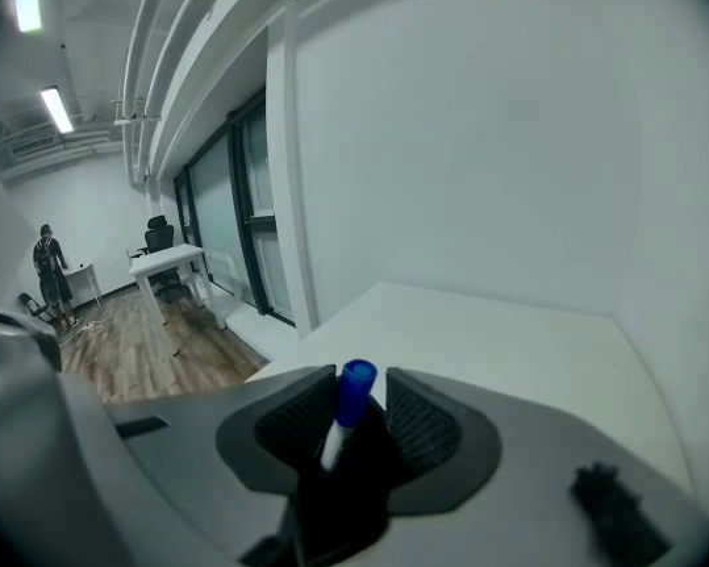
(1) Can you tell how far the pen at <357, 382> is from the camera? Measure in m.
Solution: 0.10 m.
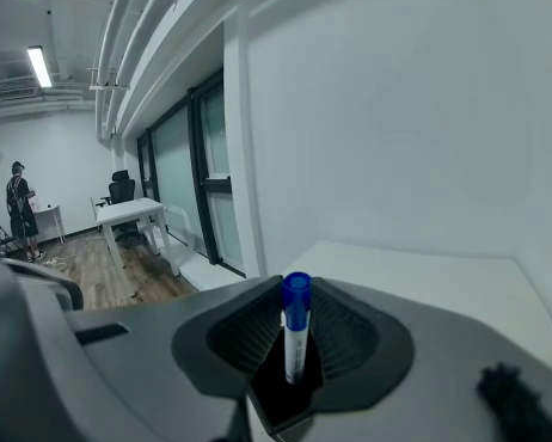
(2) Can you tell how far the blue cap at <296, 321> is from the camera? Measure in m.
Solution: 0.12 m.
